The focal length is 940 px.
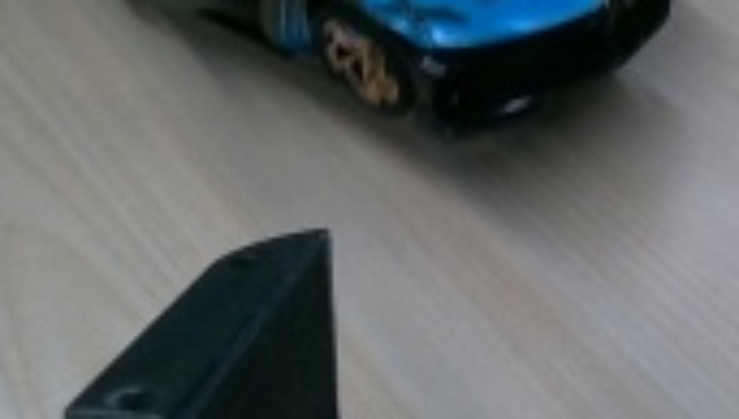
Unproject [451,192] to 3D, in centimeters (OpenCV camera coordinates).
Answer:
(1.6, -0.3, 17.8)

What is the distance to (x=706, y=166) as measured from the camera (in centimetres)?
16.8

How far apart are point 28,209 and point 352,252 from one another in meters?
0.068

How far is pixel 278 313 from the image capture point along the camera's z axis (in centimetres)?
8.4

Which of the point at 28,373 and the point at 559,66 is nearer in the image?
the point at 559,66

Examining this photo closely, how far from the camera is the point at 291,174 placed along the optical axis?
19.0 centimetres

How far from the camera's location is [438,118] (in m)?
0.150

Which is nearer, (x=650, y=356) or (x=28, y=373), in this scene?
(x=650, y=356)

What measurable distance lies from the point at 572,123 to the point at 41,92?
0.117 meters

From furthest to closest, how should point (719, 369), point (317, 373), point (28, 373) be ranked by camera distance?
point (28, 373) > point (719, 369) > point (317, 373)

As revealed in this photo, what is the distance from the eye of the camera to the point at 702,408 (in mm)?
139

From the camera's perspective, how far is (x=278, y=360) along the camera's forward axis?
8.4cm

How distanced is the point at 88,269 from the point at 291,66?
6.0cm

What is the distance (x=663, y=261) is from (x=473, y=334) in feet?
0.116

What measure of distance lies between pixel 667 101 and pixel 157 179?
4.03 inches

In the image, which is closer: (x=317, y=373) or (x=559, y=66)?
(x=317, y=373)

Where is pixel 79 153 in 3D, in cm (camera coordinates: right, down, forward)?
(-5.7, -1.1, 20.7)

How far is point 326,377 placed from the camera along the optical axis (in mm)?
97

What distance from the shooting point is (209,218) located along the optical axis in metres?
0.188

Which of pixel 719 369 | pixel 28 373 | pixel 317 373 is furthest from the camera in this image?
pixel 28 373

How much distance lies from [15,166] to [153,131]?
0.028m

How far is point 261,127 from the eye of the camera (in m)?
0.201

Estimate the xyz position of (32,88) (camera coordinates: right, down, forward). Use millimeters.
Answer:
(-72, -26, 224)
